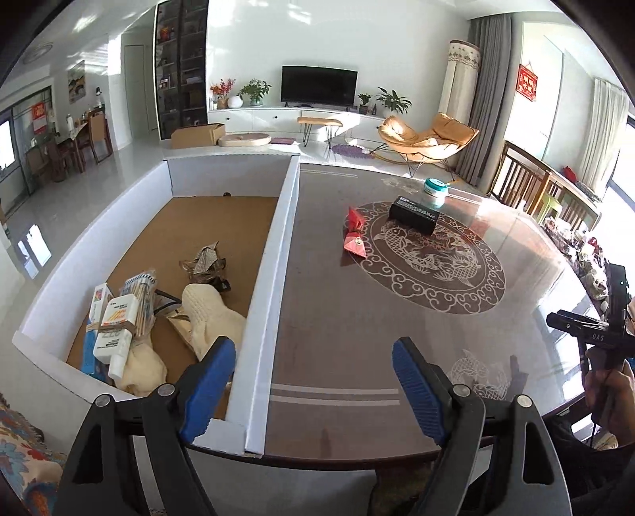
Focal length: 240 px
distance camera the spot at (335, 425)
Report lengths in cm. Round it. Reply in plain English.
Seen from the camera, the spot at (335, 425) lies at a depth of 22 centimeters.
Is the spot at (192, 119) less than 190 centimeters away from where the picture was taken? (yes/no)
No.
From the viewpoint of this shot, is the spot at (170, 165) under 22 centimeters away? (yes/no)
No.
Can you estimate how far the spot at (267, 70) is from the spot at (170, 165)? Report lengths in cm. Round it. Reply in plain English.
The distance of the spot at (170, 165) from the spot at (267, 70) is about 284 centimeters.
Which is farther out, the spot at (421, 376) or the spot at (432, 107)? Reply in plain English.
Of the two, the spot at (421, 376) and the spot at (432, 107), the farther is the spot at (432, 107).
